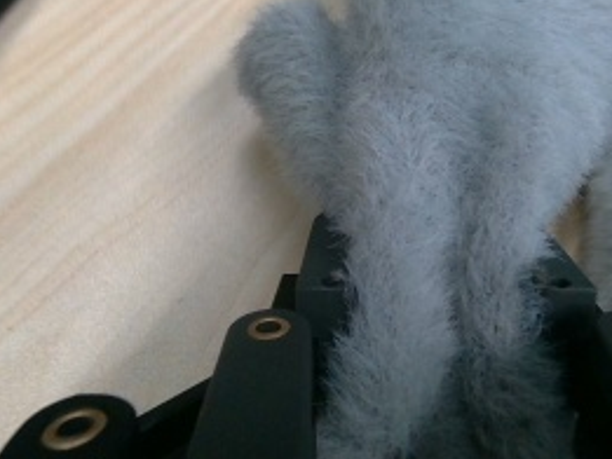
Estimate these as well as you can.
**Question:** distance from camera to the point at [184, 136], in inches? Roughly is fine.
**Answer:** I'd say 6 in.

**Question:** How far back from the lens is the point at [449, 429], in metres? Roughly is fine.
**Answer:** About 0.08 m from the camera.

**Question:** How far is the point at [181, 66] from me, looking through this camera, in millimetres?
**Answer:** Depth: 159 mm.

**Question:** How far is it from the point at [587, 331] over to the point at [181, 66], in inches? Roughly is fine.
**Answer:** roughly 5 in

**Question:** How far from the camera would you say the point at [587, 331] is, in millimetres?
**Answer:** I'd estimate 72 mm.

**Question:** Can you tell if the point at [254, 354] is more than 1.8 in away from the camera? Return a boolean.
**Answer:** True

